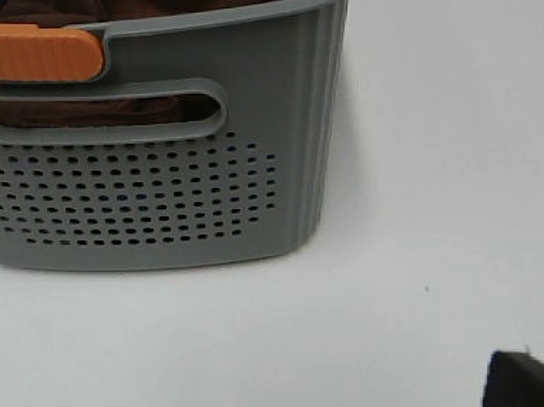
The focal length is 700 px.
I'd like the distance from the camera to the grey perforated basket near (138, 178). Answer in cm. Use a full sentence. The camera is separated from the grey perforated basket near (138, 178) by 36.9 cm.
What's the as-the-crow-flies distance from the spot at (306, 323) to the grey perforated basket near (138, 178), in cm? Use a full sentence. The distance from the spot at (306, 323) to the grey perforated basket near (138, 178) is 13.5 cm.
What distance is the spot at (309, 138) from the camera at, in cm? Use a full sentence. Measured from the camera, the spot at (309, 138) is 37.7 cm away.
Order the spot at (29, 234) and the spot at (456, 143) by distance to the camera: which is closest? Use a full sentence. Comparing the spot at (29, 234) with the spot at (456, 143), the nearer to the camera is the spot at (29, 234).
What depth does the camera see the spot at (194, 356) at, in cm? Use a full sentence. The spot at (194, 356) has a depth from the camera of 40.5 cm.
In this picture, how far from the camera is the spot at (306, 323), in cm? Use a full sentence. From the viewpoint of this photo, the spot at (306, 323) is 42.0 cm away.
Is the spot at (110, 389) more in the foreground than the spot at (484, 229)? Yes or no? yes
